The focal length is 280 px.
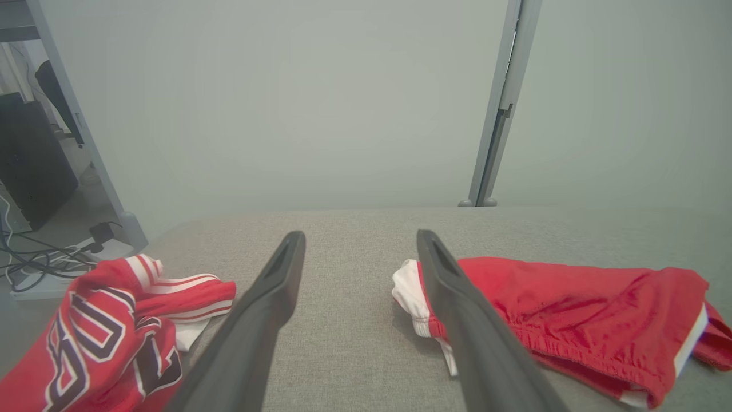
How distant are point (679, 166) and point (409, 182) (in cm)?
81.7

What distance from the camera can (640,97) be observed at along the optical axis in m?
0.686

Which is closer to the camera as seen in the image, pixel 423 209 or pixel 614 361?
pixel 614 361

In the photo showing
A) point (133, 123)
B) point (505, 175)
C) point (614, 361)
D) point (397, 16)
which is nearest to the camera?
point (614, 361)

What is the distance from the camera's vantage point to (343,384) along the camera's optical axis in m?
0.232

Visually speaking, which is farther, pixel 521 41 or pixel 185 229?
pixel 521 41

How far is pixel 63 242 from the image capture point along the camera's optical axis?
1.096 metres

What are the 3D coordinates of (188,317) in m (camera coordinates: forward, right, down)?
(0.263, -0.169, 0.094)

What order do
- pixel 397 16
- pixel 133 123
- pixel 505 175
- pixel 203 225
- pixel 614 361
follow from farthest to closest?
1. pixel 505 175
2. pixel 133 123
3. pixel 397 16
4. pixel 203 225
5. pixel 614 361

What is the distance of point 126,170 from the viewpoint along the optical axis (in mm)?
700

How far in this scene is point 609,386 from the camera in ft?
0.716

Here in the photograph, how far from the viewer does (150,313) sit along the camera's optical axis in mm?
235

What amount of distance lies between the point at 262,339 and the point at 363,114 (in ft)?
2.203

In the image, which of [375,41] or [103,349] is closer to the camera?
[103,349]

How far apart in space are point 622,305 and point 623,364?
6.0 centimetres

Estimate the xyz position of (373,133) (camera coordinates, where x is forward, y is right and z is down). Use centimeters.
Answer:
(70.3, 2.0, -21.1)

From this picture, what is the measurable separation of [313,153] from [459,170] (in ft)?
1.300

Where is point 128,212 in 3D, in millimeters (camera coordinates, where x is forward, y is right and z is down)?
(763, -658, -15)

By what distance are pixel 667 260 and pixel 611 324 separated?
0.235 m

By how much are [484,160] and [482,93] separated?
0.177 m

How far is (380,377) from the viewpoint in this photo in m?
0.236

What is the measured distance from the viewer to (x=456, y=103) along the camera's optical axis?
0.680 metres

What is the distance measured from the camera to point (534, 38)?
0.618m
